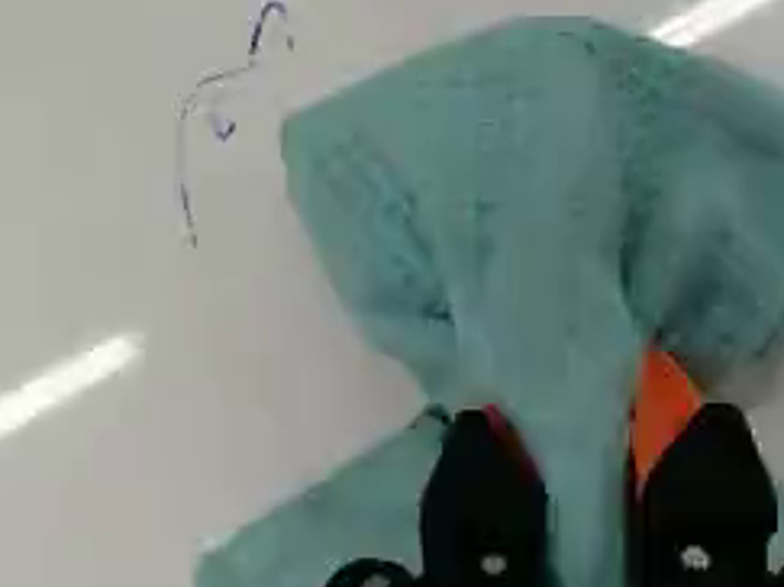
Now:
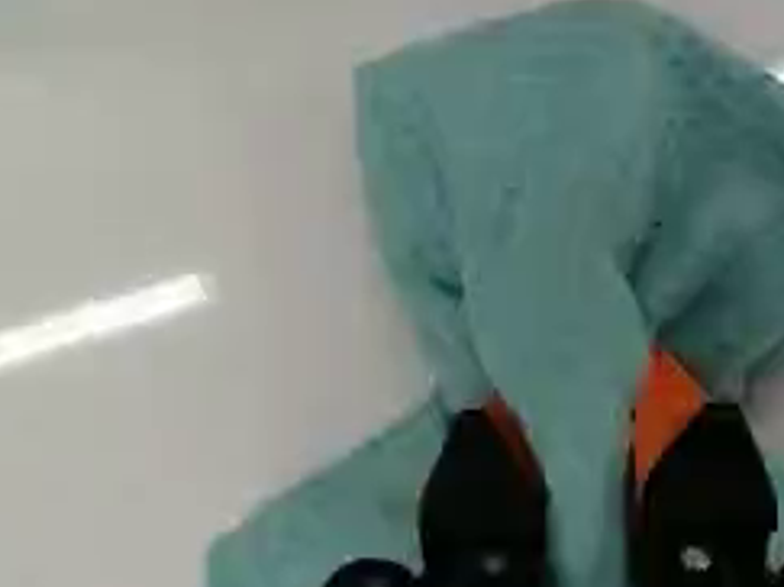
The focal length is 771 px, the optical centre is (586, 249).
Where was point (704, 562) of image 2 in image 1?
on the gripper
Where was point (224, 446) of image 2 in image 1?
out of view
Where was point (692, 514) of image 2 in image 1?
on the gripper
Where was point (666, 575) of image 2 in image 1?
on the gripper
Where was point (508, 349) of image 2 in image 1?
moved
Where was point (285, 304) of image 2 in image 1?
out of view
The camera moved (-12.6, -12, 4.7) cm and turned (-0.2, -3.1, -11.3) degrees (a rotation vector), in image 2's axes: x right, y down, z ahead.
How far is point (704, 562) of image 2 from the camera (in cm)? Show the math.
Match in image 1: it moves with the camera, so can't triangulate
Depth by eye ~ 11.4 cm
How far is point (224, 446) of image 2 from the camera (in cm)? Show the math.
Match in image 1: out of view, so can't triangulate
Depth by eye ~ 22.1 cm
